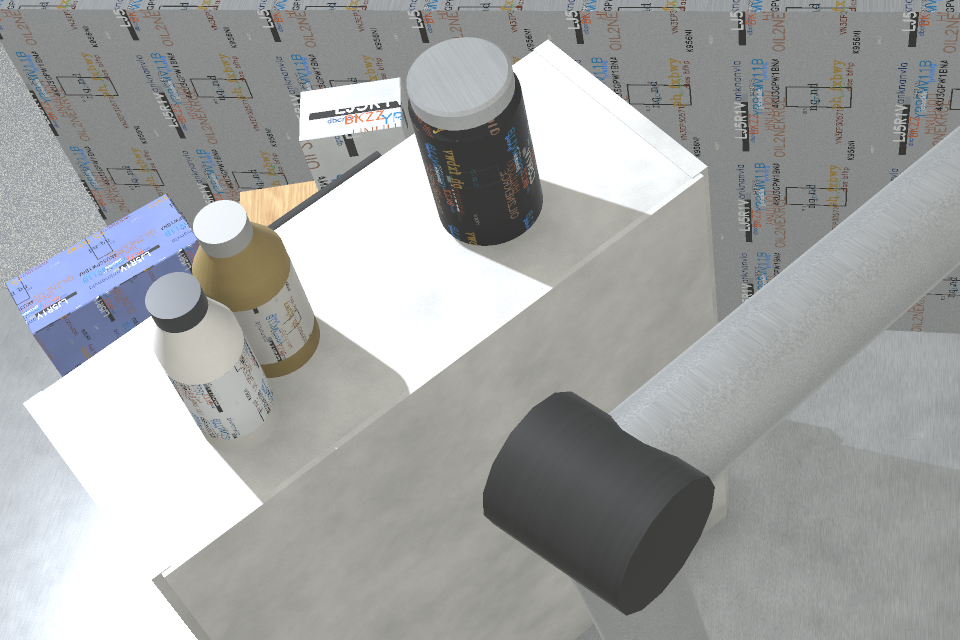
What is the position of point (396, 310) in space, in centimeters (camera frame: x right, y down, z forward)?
(-5.0, -0.6, 94.5)

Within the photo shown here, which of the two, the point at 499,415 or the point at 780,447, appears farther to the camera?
the point at 780,447

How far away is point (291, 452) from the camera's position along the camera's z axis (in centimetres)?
90.0

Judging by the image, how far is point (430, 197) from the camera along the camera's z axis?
3.249ft

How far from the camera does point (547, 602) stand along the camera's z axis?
3.974 feet

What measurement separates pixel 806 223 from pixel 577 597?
27.20 inches

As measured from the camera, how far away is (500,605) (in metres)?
1.161

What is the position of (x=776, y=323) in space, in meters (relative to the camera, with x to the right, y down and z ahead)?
(0.120, 0.001, 0.637)

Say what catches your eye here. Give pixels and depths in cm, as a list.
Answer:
- jar (475, 140): 87.5 cm

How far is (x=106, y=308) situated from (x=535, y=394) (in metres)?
0.464

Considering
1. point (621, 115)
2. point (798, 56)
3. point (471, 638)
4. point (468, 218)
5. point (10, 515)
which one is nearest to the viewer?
point (468, 218)

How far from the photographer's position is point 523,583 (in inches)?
45.79

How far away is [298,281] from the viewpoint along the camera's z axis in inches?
35.57

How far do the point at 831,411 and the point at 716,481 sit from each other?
161mm

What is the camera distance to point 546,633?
1.247 meters

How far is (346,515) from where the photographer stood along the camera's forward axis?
3.108ft

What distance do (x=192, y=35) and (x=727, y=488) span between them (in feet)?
2.541

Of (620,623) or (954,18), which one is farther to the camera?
(954,18)
